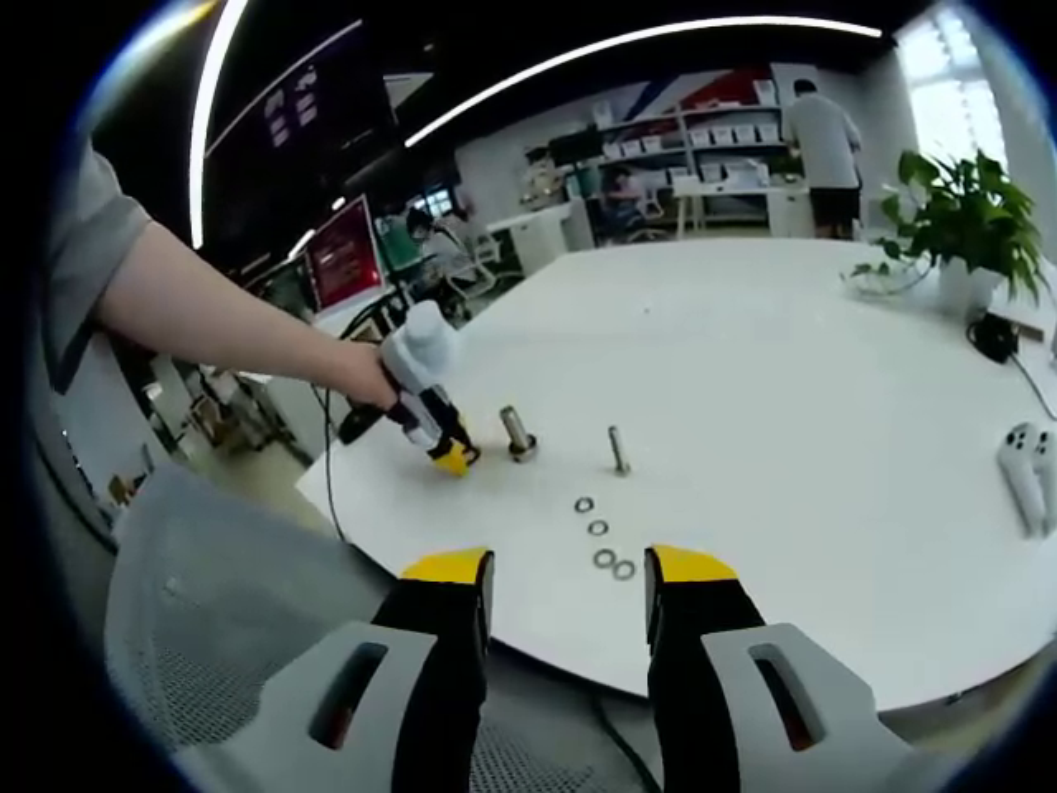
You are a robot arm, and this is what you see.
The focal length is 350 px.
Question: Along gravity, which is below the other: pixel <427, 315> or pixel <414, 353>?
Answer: It's pixel <414, 353>.

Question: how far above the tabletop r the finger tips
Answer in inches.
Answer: I'd estimate 5.9 inches.

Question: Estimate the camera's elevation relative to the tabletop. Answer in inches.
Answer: It's 10.5 inches up.

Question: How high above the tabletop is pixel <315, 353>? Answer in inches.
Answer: It's 8.4 inches up.

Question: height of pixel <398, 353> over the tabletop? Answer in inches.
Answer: It's 6.9 inches up.

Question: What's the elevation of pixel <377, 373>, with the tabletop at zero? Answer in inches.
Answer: It's 6.4 inches up.

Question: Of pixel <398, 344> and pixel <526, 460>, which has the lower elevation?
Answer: Pixel <526, 460> is lower.

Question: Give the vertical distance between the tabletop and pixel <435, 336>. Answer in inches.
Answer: It's 6.9 inches up.

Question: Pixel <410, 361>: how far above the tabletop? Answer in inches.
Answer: Its height is 6.4 inches.

